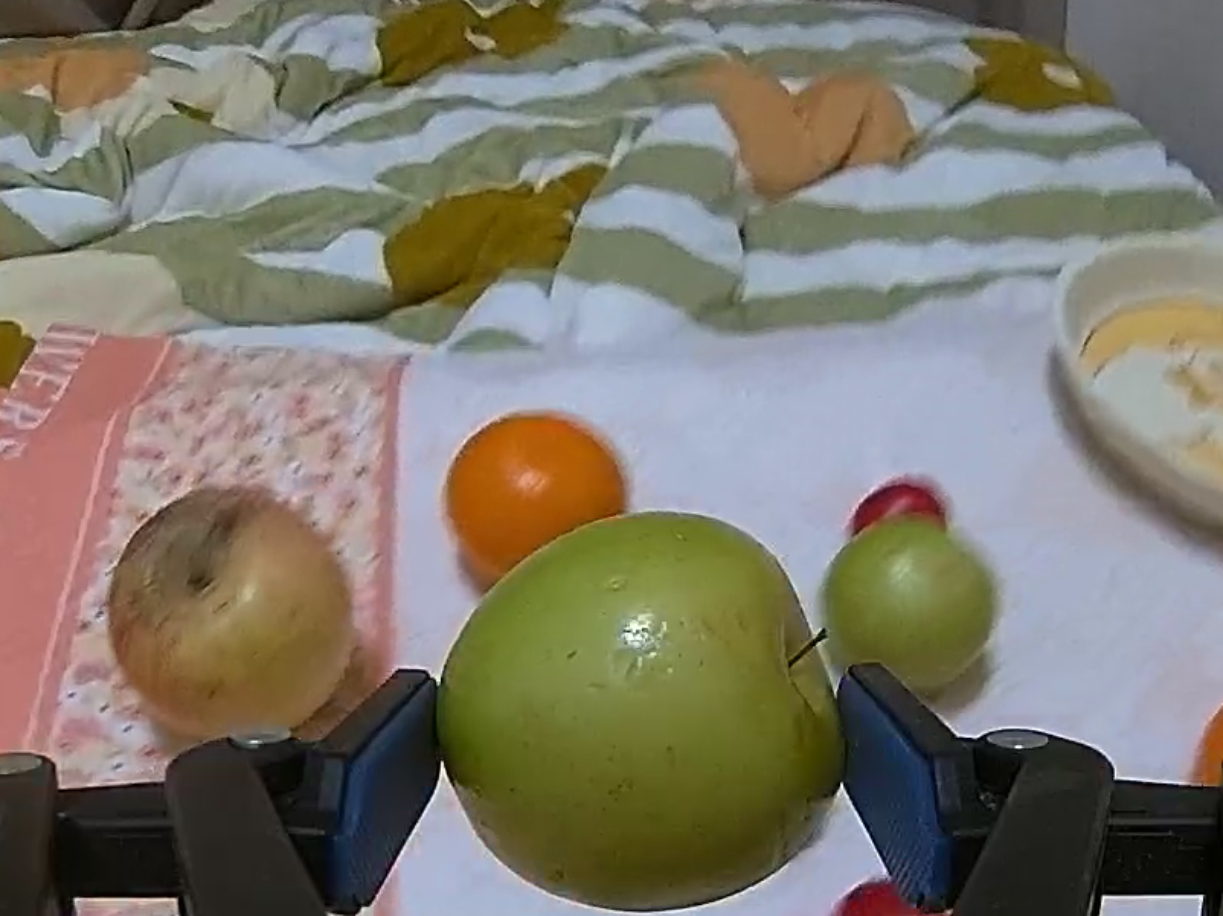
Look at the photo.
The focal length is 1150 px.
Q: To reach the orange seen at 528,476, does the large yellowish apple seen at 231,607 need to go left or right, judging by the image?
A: right
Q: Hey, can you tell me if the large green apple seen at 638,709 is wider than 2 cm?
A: yes
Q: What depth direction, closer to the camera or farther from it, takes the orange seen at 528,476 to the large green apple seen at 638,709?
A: closer
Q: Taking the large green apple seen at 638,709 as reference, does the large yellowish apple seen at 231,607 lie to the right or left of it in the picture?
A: left
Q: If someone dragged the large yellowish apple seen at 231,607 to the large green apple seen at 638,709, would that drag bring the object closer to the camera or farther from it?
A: closer
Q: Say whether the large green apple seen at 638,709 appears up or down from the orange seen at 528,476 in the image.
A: down
